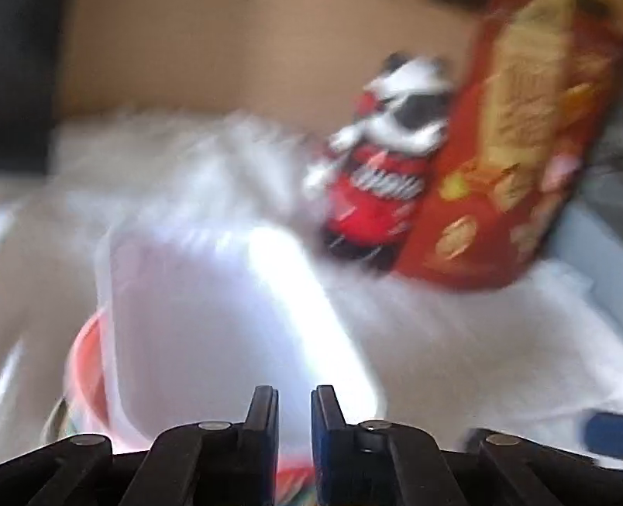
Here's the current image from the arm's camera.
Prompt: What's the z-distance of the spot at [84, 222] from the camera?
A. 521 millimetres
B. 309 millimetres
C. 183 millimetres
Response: A

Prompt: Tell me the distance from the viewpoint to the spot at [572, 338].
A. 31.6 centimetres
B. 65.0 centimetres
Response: B

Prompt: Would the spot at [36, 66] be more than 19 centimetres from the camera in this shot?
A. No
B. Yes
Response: B

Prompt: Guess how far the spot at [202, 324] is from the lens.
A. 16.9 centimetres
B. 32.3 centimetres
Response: B

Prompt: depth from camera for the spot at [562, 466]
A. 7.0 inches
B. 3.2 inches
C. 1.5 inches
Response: B

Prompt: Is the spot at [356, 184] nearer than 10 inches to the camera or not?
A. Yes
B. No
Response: B

